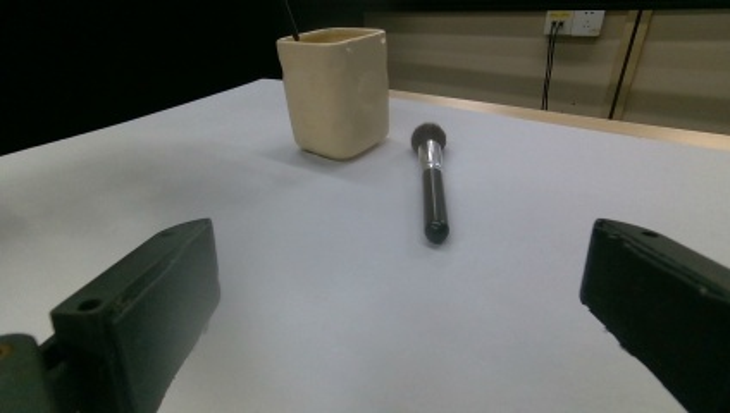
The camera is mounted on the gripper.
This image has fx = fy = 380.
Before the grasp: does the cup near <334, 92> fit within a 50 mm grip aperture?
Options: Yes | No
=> No
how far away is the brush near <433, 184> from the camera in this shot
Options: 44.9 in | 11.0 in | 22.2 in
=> 11.0 in
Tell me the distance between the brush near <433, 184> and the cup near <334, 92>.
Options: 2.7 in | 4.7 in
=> 4.7 in
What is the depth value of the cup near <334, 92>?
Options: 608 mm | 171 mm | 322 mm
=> 322 mm
